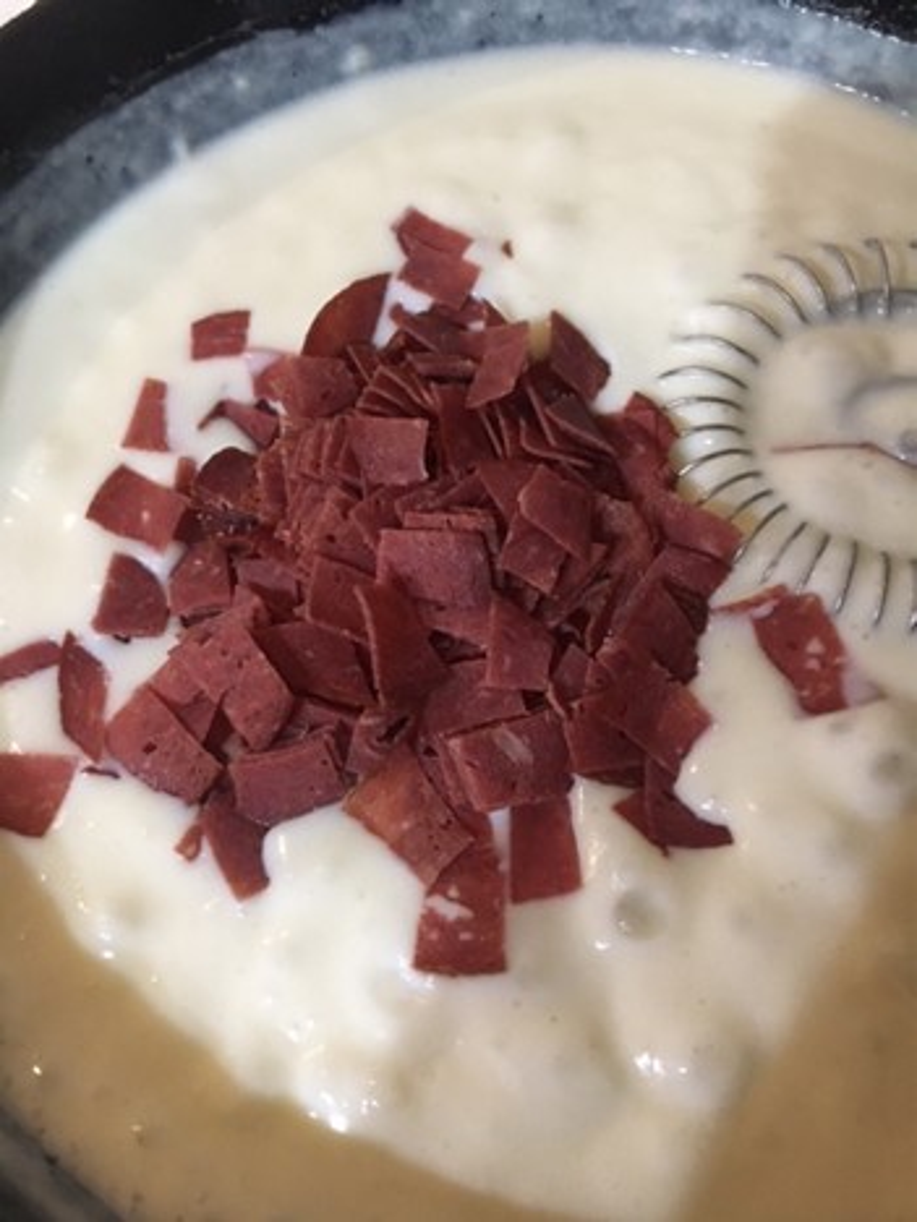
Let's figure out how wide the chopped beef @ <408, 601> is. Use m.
0.114 meters
